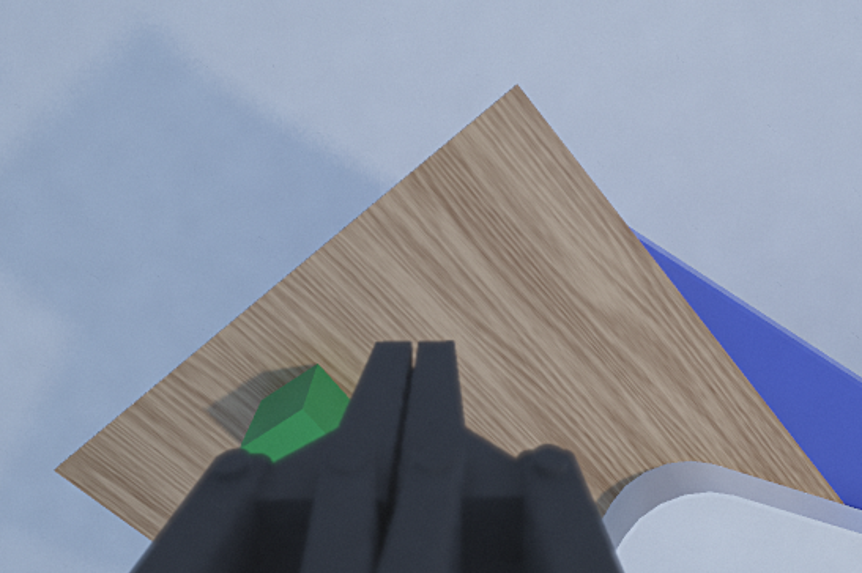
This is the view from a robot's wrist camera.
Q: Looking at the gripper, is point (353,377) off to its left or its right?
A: Left.
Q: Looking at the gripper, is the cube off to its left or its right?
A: Left.
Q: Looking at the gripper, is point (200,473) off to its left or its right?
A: Left.
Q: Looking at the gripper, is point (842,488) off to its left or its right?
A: Right.
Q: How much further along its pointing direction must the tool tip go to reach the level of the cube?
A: 96 millimetres.
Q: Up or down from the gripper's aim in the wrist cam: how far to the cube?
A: Down: 78 millimetres.
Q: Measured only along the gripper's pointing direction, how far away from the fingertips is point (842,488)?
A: 148 millimetres.
